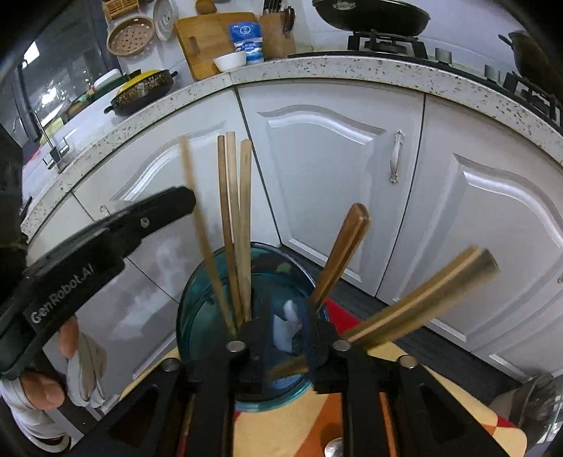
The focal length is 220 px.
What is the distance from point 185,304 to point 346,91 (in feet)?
1.282

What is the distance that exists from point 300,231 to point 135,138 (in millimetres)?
593

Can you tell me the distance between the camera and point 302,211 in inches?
26.13

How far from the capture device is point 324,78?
0.292m

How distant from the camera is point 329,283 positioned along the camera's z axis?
4.60 inches

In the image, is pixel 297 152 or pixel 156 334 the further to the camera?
pixel 156 334

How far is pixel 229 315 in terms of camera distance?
18.2 cm

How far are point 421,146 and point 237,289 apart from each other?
0.348 meters

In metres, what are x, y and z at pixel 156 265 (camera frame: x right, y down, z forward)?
(-0.346, 0.042, 0.519)

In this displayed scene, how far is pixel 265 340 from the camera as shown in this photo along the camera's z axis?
8.2 cm

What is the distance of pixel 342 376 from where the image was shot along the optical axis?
0.066 meters

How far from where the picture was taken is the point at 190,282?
0.536 feet

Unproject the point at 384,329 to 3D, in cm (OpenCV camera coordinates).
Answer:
(4.1, 3.2, 7.7)

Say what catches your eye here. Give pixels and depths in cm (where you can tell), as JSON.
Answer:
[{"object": "patterned table", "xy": [281, 432], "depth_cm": 18.1}, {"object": "teal glass jar", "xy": [197, 309]}, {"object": "brown wooden handle", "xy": [343, 249], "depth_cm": 9.7}, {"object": "metal spoon", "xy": [334, 448]}]

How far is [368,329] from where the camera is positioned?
84 mm

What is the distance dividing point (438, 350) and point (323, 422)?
636mm

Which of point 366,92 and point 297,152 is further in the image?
point 297,152

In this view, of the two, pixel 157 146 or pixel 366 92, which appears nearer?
pixel 366 92
